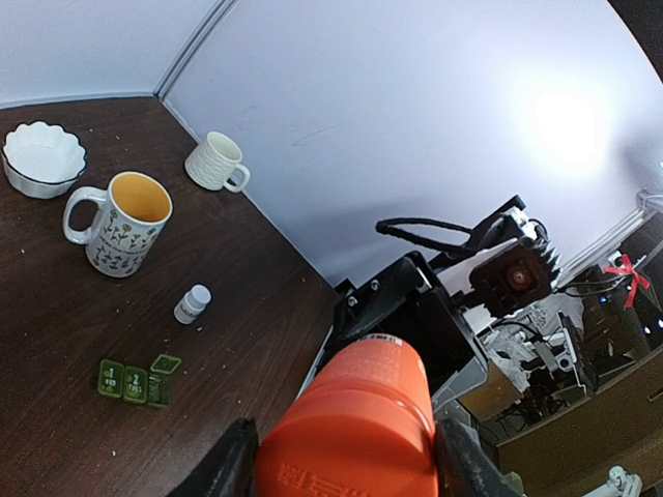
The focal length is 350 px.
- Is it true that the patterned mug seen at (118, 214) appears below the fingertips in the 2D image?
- No.
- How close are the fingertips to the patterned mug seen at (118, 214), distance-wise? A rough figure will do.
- Roughly 0.36m.
